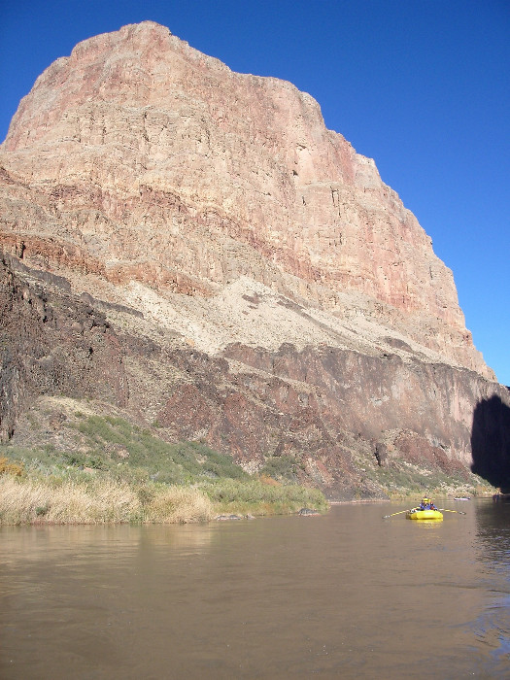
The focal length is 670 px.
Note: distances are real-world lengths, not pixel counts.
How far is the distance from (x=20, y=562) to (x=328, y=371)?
6371 centimetres

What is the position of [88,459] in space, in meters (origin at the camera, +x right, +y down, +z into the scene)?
(-7.85, 5.62, 31.45)

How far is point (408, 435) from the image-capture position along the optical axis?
7750 centimetres

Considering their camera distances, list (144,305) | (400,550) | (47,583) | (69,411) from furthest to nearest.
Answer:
(144,305), (69,411), (400,550), (47,583)

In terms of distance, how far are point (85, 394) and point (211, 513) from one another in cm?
1493

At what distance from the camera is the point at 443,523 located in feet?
113

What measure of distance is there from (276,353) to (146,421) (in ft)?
95.1

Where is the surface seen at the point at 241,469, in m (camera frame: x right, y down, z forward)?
(-0.92, 8.80, 45.16)

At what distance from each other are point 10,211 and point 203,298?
23.6 m

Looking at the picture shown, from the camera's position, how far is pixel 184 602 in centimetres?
1139

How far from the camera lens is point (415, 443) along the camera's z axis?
76.8 meters

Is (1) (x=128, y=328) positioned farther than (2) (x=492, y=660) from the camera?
Yes

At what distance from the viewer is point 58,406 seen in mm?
35719

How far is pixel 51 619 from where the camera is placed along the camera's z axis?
981 cm

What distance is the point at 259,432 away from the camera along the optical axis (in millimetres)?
51188

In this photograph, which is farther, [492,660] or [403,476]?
[403,476]

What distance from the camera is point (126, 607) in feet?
35.4

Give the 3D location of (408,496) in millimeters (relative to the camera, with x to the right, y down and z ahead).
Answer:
(13946, 14255, 60469)

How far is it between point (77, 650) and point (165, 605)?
9.26ft

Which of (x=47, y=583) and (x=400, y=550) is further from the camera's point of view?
(x=400, y=550)

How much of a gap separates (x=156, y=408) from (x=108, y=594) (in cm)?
3604

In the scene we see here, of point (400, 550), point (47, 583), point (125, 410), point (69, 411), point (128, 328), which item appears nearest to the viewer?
point (47, 583)

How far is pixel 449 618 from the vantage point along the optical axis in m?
10.8
